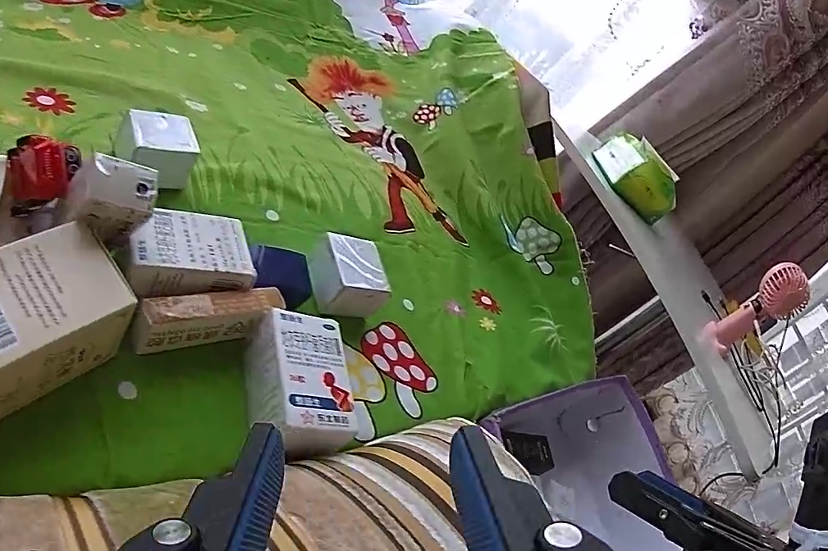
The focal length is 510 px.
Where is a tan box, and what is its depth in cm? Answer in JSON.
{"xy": [18, 320], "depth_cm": 16.0}
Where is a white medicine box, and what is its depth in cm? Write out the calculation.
Pixel: (346, 272)
Endpoints: (349, 236), (349, 316)
Apparent size = 316 - 236 = 80 px
Real size ≈ 5.3 cm
Depth = focal length · real size / apparent size = 510 · 5.3 / 80 = 33.8 cm
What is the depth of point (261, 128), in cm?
41.8
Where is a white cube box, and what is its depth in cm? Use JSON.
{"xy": [155, 138], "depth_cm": 28.1}
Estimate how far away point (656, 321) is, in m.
0.898
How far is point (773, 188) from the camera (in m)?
1.145
